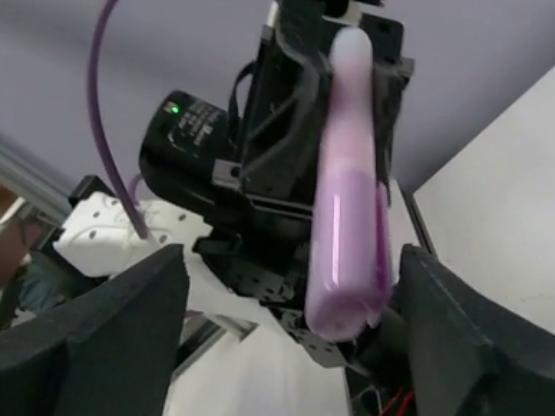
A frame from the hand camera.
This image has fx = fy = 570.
Measured in 3D, the distance from the point at [314, 78] to the point at [121, 210] is 0.34 m.
The point at [314, 78] appears at a camera distance of 0.18 m.
The camera sees the point at [136, 377] at a depth of 0.11 m.
Straight-line distance, the point at [294, 0] to the point at [307, 192]: 0.10 m.
